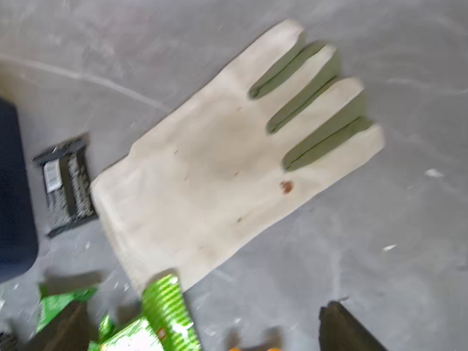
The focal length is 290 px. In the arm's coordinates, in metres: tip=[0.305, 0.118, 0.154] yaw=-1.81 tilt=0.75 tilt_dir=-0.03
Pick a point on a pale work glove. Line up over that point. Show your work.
Pale work glove: pixel (224, 161)
Spot straight below the gripper: (233, 269)
Gap right in the picture ≈ -0.005 m
Gap up in the picture ≈ 0.085 m
Picture right, in the arm's axes = (cos(yaw), sin(yaw)) = (cos(-1.81), sin(-1.81)) = (-0.237, -0.972)
Picture up, in the arm's axes = (-sin(yaw), cos(yaw)) = (0.972, -0.237)
Move = gap right × picture right + gap up × picture up = -0.005 × (-0.237, -0.972) + 0.085 × (0.972, -0.237) = (0.084, -0.015) m
Goal = tip + move = (0.305, 0.118) + (0.084, -0.015) = (0.389, 0.103) m
Distance to move = √(0.084² + (-0.015)²) = 0.085 m
Lined up before the move (within 0.02 m)? 0.085 ≥ 0.02, so no
